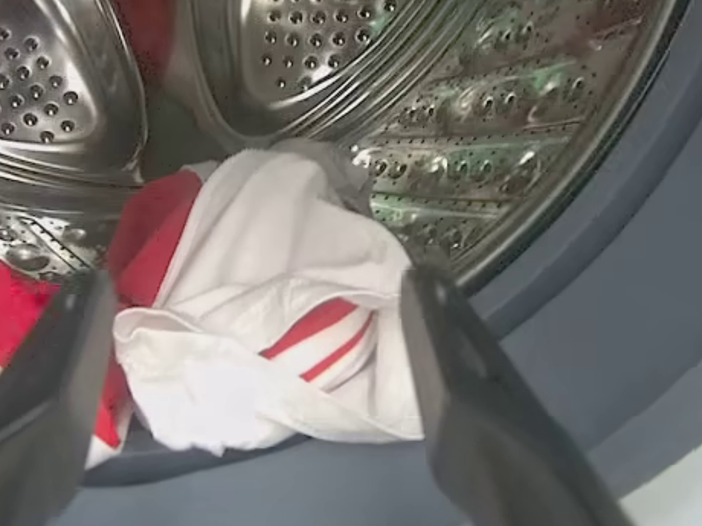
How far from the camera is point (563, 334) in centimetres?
21.4

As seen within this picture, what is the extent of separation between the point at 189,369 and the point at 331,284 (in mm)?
50

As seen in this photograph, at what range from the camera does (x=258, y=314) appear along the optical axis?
0.23 metres

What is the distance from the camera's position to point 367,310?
0.23 meters

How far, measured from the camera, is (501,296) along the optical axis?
237 mm

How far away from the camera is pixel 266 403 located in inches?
9.05

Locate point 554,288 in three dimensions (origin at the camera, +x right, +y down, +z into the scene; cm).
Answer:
(5.6, 0.7, 22.0)

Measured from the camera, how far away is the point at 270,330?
0.742 ft

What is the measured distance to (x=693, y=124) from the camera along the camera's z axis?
177mm

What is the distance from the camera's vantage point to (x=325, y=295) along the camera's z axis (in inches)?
8.98

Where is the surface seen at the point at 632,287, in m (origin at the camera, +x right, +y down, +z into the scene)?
(0.068, 0.005, 0.195)

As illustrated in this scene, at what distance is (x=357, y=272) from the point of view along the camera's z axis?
0.23 meters

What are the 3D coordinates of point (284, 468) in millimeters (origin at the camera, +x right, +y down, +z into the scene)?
(-21, 65, 245)
